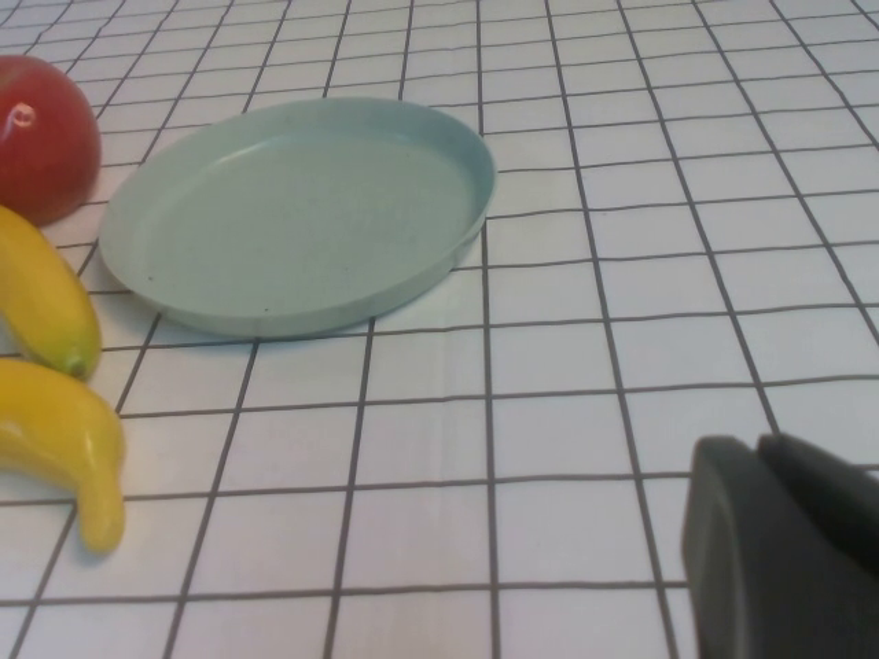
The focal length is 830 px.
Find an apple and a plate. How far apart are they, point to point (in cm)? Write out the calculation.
Apple: pixel (50, 137), depth ≈ 39.9 cm
Plate: pixel (300, 218), depth ≈ 39.4 cm
Difference across the image ≈ 12.5 cm
Depth difference = 39.9 - 39.4 = 0.5 cm
Straight-line distance = √(difference across the image² + depth difference²) = √(12.5² + 0.5²) = 12.5 cm
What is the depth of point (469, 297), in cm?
34.2
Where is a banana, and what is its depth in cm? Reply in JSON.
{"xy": [62, 438], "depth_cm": 27.5}
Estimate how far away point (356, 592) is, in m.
0.249
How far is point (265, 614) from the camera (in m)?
0.247
